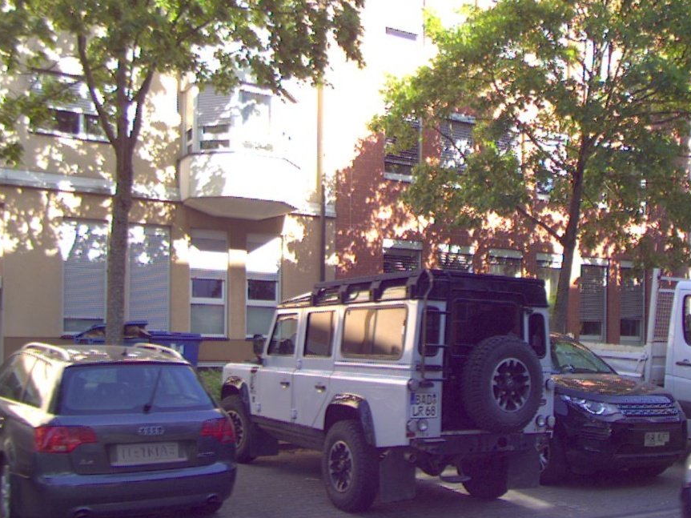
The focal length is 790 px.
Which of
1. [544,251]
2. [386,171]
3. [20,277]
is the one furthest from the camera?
[544,251]

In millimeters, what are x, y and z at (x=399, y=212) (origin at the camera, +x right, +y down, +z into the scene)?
(1452, -1162, 21029)

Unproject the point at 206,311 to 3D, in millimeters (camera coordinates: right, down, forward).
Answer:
(-3235, 1186, 18574)

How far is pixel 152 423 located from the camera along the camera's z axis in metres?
5.77

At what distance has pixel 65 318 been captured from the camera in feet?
55.9

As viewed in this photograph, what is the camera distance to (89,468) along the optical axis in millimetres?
5549

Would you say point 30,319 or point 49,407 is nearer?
point 49,407

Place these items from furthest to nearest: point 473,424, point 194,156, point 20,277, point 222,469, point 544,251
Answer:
point 544,251 > point 194,156 > point 20,277 > point 473,424 > point 222,469

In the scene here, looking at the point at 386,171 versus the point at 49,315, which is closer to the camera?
the point at 49,315

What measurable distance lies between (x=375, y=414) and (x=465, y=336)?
1.00 meters

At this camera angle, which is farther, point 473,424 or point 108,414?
point 473,424

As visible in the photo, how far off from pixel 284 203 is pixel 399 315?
12337 mm

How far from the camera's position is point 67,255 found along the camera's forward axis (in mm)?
17054

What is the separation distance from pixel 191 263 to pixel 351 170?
15.8 feet

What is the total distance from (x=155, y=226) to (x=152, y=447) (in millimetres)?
12759

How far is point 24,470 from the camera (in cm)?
544

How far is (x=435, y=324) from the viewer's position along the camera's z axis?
255 inches

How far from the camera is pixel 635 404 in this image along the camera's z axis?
837 centimetres

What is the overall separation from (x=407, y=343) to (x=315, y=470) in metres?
2.95

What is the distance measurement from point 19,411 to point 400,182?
1639 centimetres

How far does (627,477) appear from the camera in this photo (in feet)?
28.3

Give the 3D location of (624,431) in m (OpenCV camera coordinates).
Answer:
(3.01, 1.78, 8.28)

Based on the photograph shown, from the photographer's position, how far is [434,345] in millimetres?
6493
